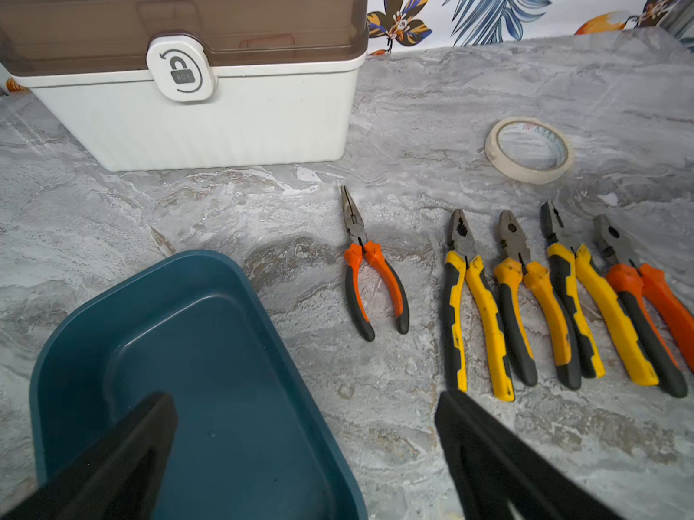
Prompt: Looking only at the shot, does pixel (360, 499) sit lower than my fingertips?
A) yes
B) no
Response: A

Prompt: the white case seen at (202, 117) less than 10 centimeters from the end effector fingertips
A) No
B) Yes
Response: A

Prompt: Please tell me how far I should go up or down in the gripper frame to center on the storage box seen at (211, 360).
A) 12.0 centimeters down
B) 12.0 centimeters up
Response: A

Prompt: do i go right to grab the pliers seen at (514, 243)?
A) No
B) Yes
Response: B

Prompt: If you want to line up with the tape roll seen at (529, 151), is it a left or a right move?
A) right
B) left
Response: A

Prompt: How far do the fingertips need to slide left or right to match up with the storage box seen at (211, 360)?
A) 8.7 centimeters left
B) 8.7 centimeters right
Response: A

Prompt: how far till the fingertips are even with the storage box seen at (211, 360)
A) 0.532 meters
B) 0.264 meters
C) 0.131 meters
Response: C

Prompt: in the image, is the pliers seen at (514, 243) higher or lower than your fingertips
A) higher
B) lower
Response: A

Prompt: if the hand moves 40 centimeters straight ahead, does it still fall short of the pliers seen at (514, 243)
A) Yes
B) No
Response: B

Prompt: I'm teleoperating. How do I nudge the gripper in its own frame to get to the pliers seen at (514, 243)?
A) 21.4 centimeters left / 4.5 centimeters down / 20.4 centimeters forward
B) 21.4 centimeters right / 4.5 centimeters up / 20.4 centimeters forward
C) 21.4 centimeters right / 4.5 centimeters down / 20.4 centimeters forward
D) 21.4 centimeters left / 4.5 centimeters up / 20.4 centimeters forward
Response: C

